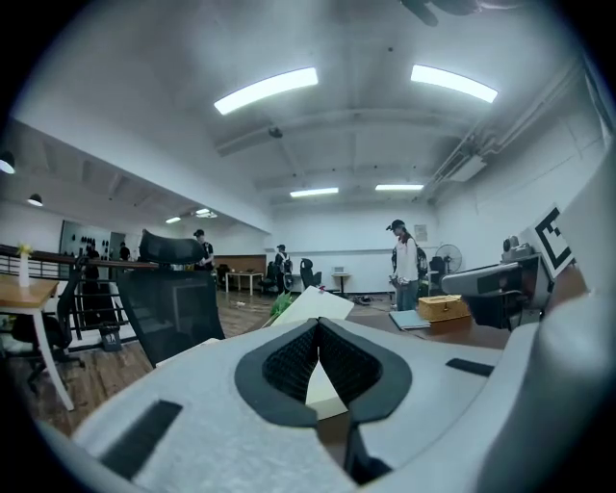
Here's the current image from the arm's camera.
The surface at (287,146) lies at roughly 2599 millimeters from the camera.
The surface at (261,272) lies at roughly 5037 millimeters from the camera.
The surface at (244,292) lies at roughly 4753 millimeters from the camera.
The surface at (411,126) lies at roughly 1787 millimeters from the camera.
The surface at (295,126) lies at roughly 2203 millimeters from the camera.
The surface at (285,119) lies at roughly 2114 millimeters from the camera.
